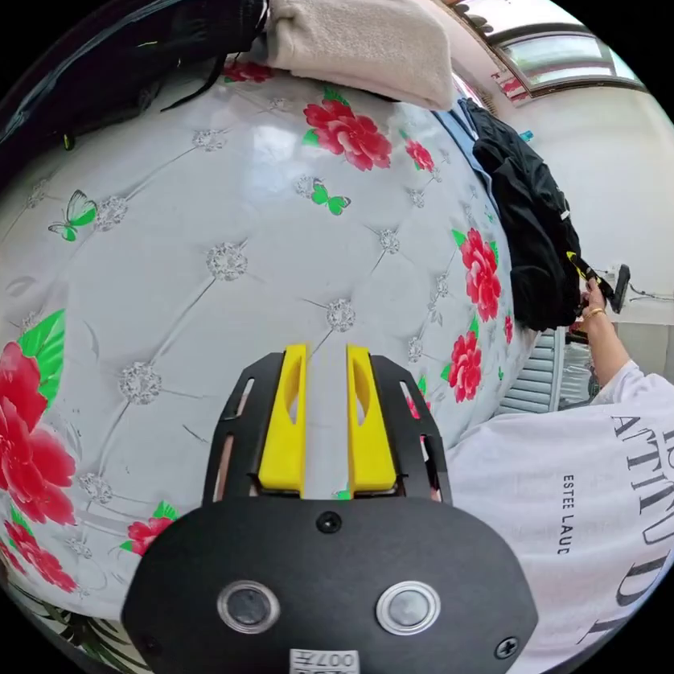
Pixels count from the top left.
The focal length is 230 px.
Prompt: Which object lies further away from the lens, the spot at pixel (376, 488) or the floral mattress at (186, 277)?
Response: Farther: the floral mattress at (186, 277)

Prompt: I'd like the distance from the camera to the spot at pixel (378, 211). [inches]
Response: The depth is 8.2 in.

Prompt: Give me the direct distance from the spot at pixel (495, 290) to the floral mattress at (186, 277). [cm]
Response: They're about 46.6 cm apart.

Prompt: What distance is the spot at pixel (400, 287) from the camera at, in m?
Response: Its depth is about 0.221 m.

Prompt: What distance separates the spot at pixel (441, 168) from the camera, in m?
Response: Somewhere near 0.286 m.

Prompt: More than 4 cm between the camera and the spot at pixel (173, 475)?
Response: yes

